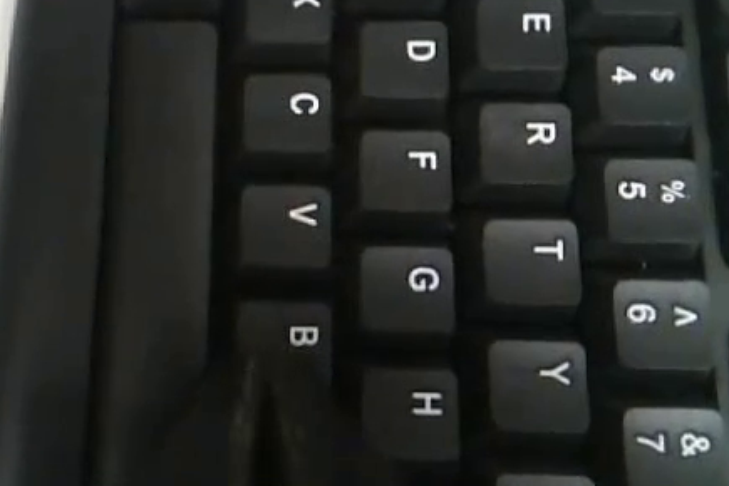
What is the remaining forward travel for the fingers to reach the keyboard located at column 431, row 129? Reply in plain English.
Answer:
Moving straight along its axis, the tool tip reaches the level of the keyboard located at column 431, row 129 after 28 millimetres.
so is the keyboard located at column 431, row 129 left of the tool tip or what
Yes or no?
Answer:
No.
